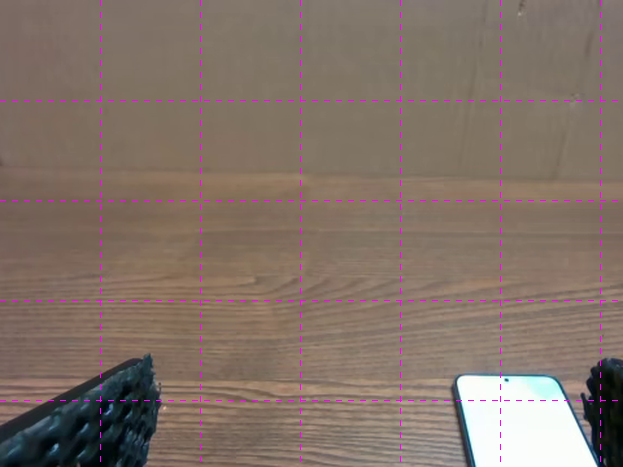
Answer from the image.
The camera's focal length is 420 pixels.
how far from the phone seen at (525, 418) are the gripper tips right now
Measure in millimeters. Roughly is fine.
The phone seen at (525, 418) is 225 millimeters away.
